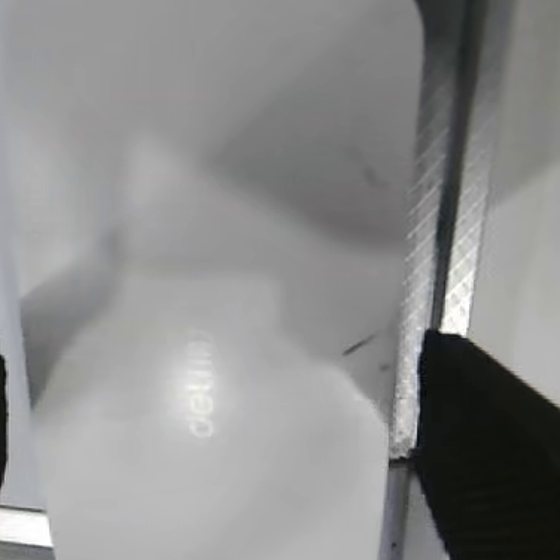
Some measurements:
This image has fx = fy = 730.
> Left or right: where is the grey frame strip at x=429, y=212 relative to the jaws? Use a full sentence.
The lateral correction needed for the grey frame strip at x=429, y=212 is to the right.
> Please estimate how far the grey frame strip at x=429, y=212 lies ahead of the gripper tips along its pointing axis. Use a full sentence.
The remaining forward travel before the fingers are even with the grey frame strip at x=429, y=212 is 0.023 metres.
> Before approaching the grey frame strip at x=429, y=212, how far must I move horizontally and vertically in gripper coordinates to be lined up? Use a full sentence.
The sideways and vertical offset from the gripper's axis to the grey frame strip at x=429, y=212 is 0.041 metres to the right and 0.020 metres up.
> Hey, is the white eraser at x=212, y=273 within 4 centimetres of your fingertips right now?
Yes
